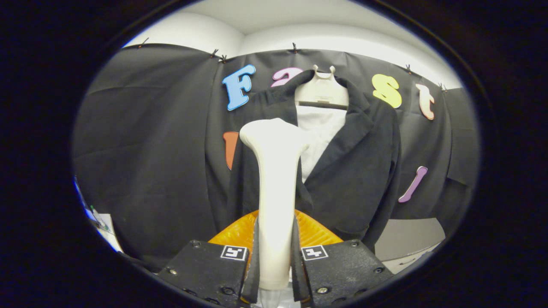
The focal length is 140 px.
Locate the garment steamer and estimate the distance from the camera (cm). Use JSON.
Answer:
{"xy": [275, 171], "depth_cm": 12.6}

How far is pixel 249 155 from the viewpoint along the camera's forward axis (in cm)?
32.9

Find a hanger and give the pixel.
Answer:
(322, 91)

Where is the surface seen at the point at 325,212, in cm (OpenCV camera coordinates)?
(10.7, 14.7, 27.5)

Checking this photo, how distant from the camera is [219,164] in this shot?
0.828 m

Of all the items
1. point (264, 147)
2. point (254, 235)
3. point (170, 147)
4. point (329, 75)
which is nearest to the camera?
point (254, 235)

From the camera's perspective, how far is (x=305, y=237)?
0.281 ft

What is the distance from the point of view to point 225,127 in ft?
2.764

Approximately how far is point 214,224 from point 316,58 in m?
1.612

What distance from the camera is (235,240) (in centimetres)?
7.9

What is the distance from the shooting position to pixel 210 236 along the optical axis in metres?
0.910

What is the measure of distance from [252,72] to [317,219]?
37.71 inches

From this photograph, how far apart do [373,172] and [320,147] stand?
13.7cm

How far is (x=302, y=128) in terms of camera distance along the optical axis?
0.981ft

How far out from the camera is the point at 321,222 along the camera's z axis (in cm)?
27.6

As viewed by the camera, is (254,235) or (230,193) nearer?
(254,235)

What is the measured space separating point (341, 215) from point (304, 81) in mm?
388

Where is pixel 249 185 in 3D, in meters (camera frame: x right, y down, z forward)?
(-0.072, 0.085, 0.335)

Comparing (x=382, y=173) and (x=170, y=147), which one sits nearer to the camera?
(x=382, y=173)
